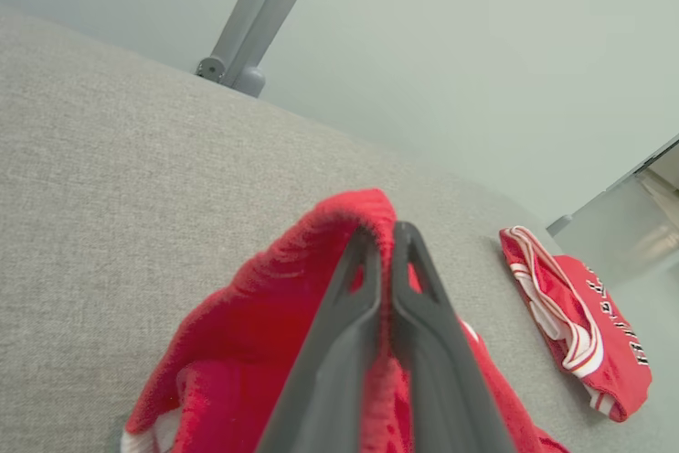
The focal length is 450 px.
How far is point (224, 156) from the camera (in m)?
0.289
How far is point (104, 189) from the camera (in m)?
0.220
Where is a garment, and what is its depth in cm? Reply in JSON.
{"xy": [585, 329], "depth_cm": 38.8}
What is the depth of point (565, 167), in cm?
90.0
